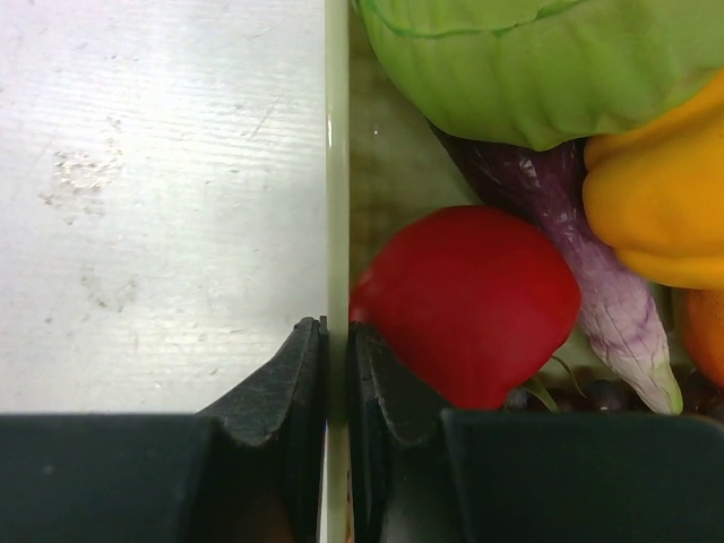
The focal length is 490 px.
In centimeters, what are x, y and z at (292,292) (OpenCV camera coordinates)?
(-3.0, 0.9, 21.2)

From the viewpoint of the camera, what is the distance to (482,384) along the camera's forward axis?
0.484ft

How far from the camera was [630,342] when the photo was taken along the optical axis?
18.1 cm

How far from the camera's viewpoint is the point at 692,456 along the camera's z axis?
3.2 cm

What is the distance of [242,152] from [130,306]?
0.267 ft

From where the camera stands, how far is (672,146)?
13.4 cm

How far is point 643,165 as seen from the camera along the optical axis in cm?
14.1

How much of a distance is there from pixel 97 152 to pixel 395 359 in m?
0.157

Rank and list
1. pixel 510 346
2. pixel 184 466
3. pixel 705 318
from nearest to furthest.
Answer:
1. pixel 184 466
2. pixel 510 346
3. pixel 705 318

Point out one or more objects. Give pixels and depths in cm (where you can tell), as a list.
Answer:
- green apple (550,57): 11.5 cm
- yellow-green mesh basket (336,170)

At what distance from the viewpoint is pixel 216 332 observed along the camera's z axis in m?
0.212

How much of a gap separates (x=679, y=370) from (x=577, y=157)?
11.2 centimetres

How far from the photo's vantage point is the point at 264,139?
0.199 meters

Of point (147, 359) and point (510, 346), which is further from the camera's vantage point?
point (147, 359)

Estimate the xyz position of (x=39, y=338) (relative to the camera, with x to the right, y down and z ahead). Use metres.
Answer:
(-0.139, 0.029, 0.205)

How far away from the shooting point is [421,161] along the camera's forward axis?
7.77 inches

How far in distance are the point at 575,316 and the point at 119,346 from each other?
18.2 centimetres

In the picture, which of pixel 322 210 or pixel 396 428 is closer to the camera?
pixel 396 428
